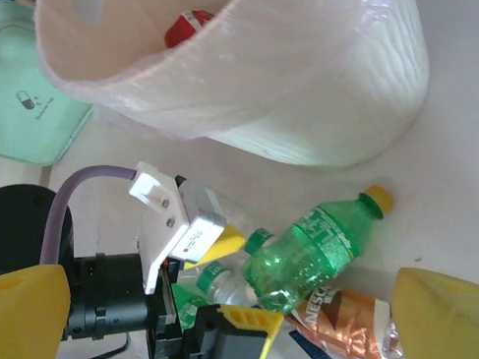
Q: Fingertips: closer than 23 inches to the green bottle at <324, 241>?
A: Yes.
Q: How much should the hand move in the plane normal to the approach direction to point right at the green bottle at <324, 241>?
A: 3.3 inches to the right, then 6.2 inches down.
